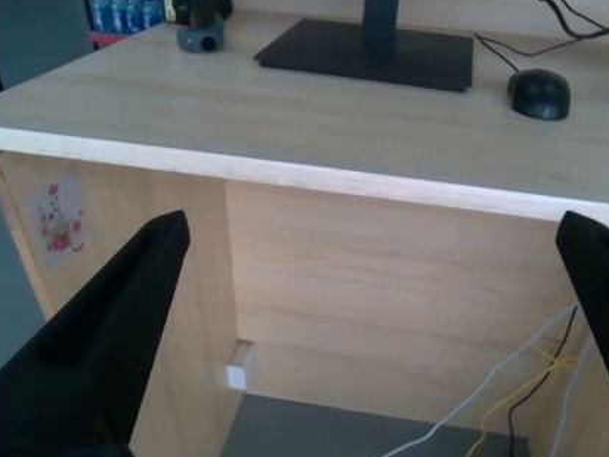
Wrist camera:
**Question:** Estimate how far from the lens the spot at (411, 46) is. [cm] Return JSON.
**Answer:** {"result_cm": 54.5}

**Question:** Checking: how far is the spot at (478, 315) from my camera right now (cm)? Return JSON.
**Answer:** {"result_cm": 93.0}

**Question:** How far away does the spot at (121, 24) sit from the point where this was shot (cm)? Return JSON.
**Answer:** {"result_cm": 149.8}

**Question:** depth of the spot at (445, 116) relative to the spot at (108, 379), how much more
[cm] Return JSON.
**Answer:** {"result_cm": 32.8}

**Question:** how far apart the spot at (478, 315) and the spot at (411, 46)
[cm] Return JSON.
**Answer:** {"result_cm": 58.7}

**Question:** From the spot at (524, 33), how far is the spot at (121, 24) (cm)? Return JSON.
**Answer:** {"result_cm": 124.1}

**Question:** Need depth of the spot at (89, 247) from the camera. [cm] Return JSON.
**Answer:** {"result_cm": 54.4}

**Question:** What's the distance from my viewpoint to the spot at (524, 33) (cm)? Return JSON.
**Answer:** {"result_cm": 66.3}

